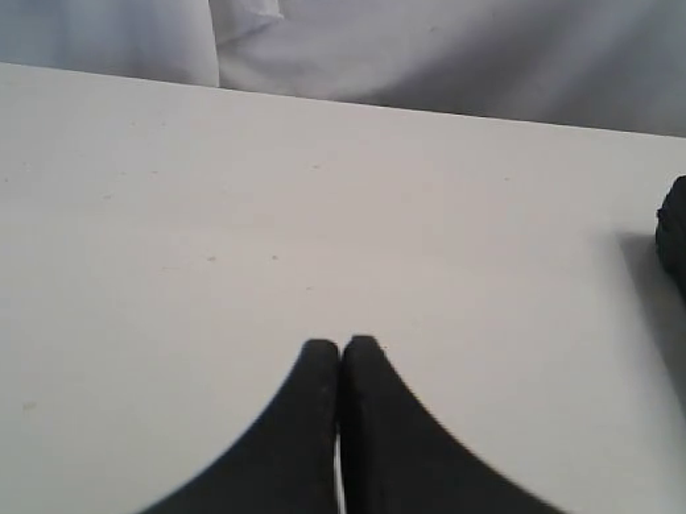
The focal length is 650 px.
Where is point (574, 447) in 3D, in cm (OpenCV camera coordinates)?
(11.6, 9.5, 33.2)

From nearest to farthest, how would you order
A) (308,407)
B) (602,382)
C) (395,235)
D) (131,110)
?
(308,407)
(602,382)
(395,235)
(131,110)

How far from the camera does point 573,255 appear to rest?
1.527ft

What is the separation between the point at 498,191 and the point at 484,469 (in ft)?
1.564

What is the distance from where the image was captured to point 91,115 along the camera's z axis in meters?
0.594

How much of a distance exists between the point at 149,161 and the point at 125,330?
0.203m

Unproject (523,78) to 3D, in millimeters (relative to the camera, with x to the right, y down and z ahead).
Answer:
(233, -232, 841)

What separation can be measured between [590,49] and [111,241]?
0.641 metres

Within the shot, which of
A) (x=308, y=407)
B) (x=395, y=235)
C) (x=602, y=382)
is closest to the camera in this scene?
(x=308, y=407)

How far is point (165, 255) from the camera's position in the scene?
0.434 m

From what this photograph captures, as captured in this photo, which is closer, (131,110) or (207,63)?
(131,110)

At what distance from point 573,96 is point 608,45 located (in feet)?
0.243

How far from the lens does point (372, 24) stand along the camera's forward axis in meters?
0.826

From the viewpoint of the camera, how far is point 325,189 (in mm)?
518

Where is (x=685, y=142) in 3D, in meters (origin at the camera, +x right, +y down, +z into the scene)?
(0.329, -0.110, 0.632)

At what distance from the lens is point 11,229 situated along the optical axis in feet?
1.460

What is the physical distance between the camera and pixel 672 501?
312mm

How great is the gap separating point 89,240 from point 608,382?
0.339 m

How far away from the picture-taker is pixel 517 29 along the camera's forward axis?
80.5cm

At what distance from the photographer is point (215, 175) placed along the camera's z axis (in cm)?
52.2

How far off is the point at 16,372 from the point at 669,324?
0.382m

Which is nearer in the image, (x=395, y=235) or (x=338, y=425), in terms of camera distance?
(x=338, y=425)
